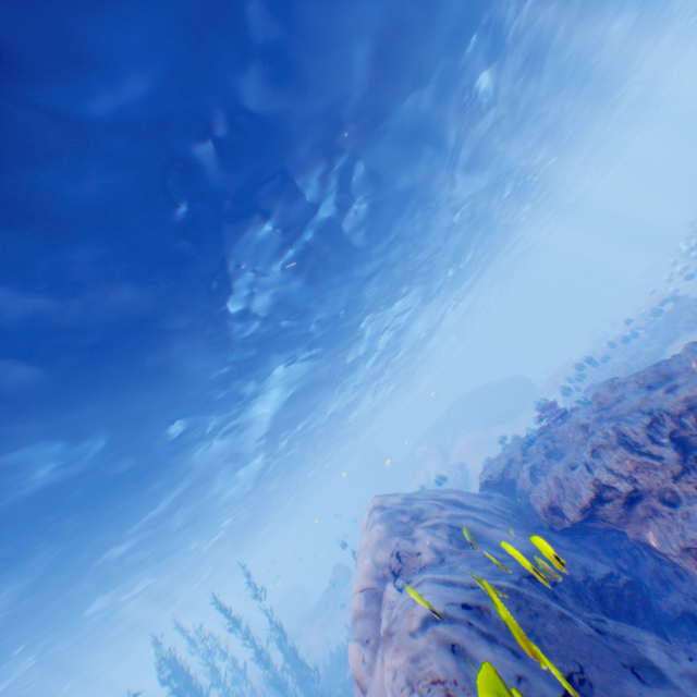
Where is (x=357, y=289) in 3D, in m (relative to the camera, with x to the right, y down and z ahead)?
(0.45, -2.87, 16.84)

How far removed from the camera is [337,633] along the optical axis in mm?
27359

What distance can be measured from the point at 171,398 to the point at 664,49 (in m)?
44.2

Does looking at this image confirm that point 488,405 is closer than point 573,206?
Yes

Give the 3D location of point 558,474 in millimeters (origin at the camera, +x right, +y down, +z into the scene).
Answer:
(4061, 2436, 6750)

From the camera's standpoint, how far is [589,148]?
32625mm

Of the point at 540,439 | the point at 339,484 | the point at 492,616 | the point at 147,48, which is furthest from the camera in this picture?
the point at 339,484

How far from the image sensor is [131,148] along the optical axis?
6.26m

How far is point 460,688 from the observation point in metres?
3.57

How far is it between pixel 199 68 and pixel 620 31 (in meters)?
24.9

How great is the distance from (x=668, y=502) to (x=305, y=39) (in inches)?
420

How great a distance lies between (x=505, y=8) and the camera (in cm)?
1101

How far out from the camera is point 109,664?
31766 mm

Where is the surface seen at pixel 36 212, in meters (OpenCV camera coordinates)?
(-5.28, -2.29, 5.89)

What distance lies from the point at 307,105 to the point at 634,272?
221 feet

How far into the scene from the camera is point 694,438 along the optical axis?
5.79m

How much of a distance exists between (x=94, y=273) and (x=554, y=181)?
3642 centimetres

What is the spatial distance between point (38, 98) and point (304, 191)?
5992 millimetres

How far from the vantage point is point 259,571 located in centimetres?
7381

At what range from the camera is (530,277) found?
2862 inches

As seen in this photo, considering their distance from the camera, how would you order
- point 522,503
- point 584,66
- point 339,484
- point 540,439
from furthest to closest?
point 339,484, point 584,66, point 540,439, point 522,503

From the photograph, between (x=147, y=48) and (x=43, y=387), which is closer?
(x=147, y=48)

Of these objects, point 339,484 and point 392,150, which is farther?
point 339,484
